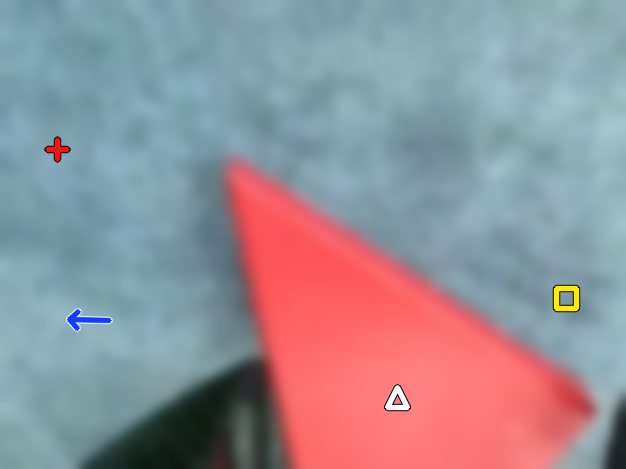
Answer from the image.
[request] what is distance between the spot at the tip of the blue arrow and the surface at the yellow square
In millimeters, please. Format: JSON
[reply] {"estimate_mm": 78}
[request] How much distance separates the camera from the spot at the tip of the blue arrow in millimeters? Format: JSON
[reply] {"estimate_mm": 125}
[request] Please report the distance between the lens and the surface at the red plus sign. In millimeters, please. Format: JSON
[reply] {"estimate_mm": 116}
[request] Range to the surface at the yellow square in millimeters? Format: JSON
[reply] {"estimate_mm": 125}
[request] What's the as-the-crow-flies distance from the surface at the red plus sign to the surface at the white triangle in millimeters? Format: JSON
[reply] {"estimate_mm": 62}
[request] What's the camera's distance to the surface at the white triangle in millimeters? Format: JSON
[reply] {"estimate_mm": 118}
